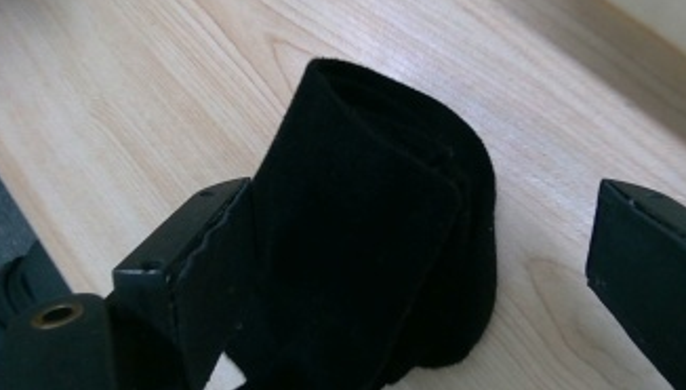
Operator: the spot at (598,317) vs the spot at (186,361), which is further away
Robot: That's the spot at (598,317).
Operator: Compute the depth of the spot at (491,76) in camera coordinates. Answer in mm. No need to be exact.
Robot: Maybe 154 millimeters.
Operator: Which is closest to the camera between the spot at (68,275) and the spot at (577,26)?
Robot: Should be the spot at (577,26).
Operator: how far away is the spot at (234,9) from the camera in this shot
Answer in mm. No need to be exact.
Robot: 194 millimeters from the camera.
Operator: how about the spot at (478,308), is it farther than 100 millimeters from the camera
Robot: Yes
